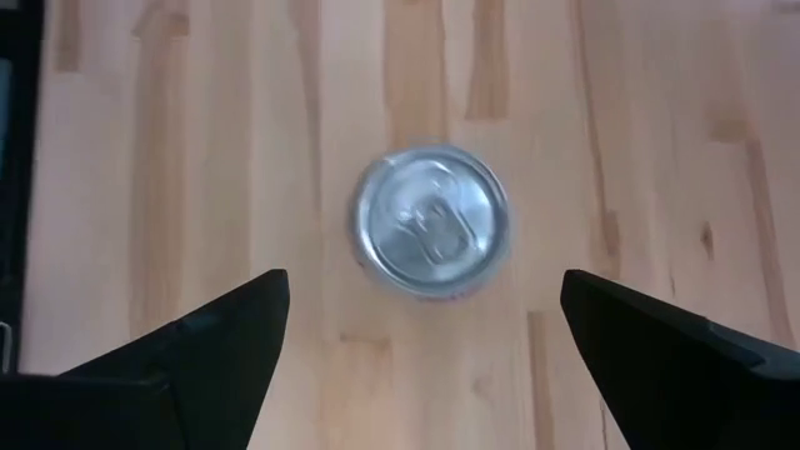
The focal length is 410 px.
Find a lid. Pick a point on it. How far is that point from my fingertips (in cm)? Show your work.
Where the fingertips would meet: at (436, 289), depth ≈ 10.9 cm
Lid: at (431, 204), depth ≈ 14.4 cm
Forward = object depth − fingertip depth = 14.4 − 10.9 = 3.5 cm
Right of the fingertips ≈ 0.2 cm
Down from the fingertips ≈ -2.4 cm
Total distance = √(forward² + right² + down²) = √(3.5² + 0.2² + (-2.4)²) = 4.2 cm
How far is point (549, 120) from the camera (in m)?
0.28
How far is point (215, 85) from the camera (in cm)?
27.4
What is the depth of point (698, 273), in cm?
26.7
